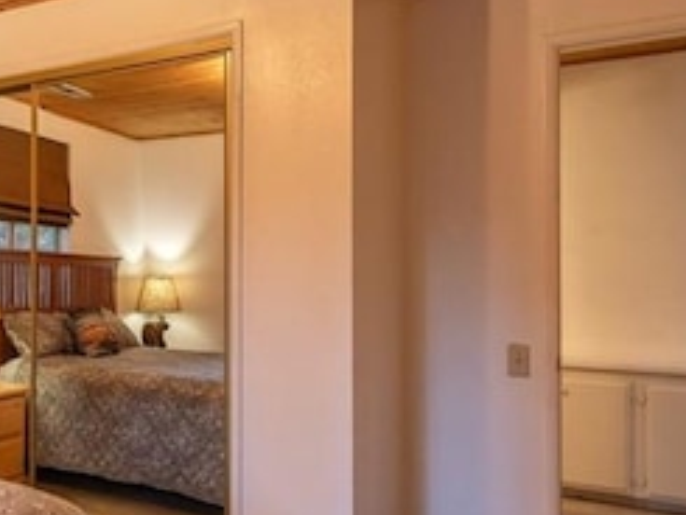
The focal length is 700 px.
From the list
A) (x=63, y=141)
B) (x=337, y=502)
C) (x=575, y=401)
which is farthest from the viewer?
(x=575, y=401)

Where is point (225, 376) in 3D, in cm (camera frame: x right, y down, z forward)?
(-45, 44, 255)

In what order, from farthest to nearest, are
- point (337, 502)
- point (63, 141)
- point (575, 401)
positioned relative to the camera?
1. point (575, 401)
2. point (63, 141)
3. point (337, 502)

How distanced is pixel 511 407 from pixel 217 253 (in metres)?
1.29

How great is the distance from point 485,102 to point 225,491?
1.82 m

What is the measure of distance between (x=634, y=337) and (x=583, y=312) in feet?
0.89

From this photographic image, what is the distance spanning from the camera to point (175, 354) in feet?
9.04

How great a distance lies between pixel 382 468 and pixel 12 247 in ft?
5.87

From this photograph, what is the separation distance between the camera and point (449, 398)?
10.1ft

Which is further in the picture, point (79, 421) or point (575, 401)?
point (575, 401)

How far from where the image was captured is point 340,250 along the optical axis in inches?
95.2

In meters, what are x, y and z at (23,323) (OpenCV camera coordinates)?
(-1.42, 0.29, 2.87)

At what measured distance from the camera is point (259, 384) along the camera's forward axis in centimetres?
248

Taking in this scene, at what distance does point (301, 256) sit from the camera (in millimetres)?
2458

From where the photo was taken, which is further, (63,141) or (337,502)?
(63,141)

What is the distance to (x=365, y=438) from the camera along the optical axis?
2.56 meters

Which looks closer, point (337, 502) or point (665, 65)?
point (337, 502)

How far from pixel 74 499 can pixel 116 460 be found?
296 mm

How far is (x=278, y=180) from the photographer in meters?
2.49

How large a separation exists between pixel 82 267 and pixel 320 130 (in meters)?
1.22

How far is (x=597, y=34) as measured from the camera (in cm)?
297

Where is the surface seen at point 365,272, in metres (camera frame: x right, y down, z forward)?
(0.04, 0.06, 2.59)

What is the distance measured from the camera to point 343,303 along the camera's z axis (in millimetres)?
2418
